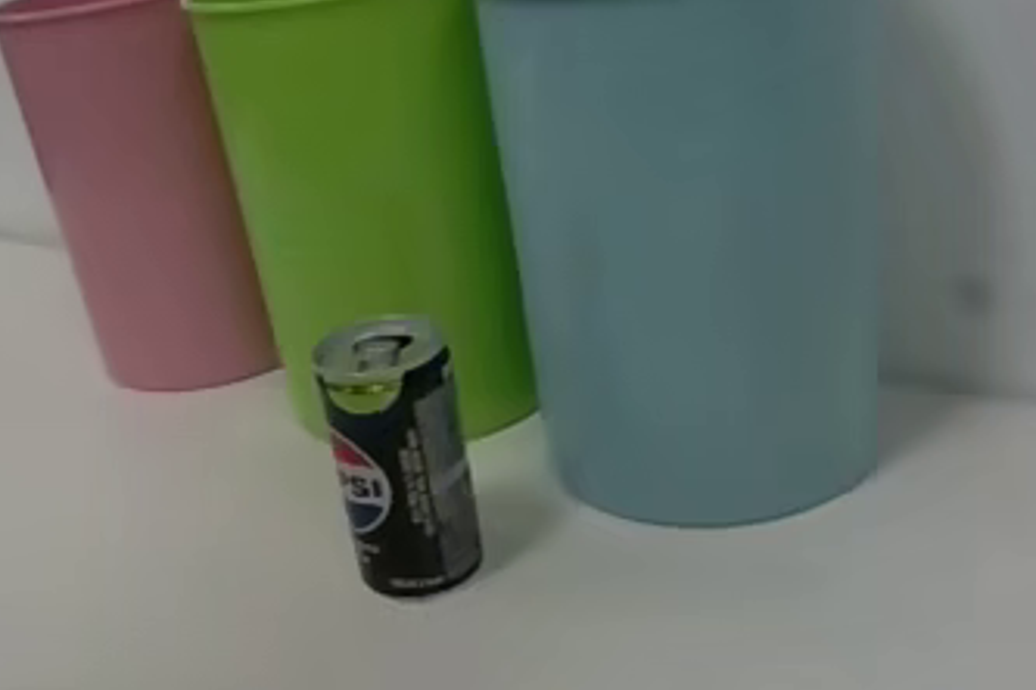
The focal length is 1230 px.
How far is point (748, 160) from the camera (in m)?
0.435
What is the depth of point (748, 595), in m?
0.462
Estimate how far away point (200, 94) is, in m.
0.642
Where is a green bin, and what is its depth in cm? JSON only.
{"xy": [353, 128], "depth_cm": 53.7}
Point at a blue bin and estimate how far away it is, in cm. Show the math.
Pixel: (692, 163)
Edges: (518, 249), (875, 198)
Size in the image = √((875 - 518)² + (249 - 198)²) = 361 px
Actual size ≈ 14.0 cm
Depth = focal length × actual size / size in the image = 1230 × 14.0 / 361 = 47.7 cm
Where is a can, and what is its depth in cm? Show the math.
Pixel: (390, 405)
Edges: (373, 323), (432, 593)
Size in the image = √((432 - 373)² + (593 - 323)²) = 276 px
Actual size ≈ 11.0 cm
Depth = focal length × actual size / size in the image = 1230 × 11.0 / 276 = 49.0 cm
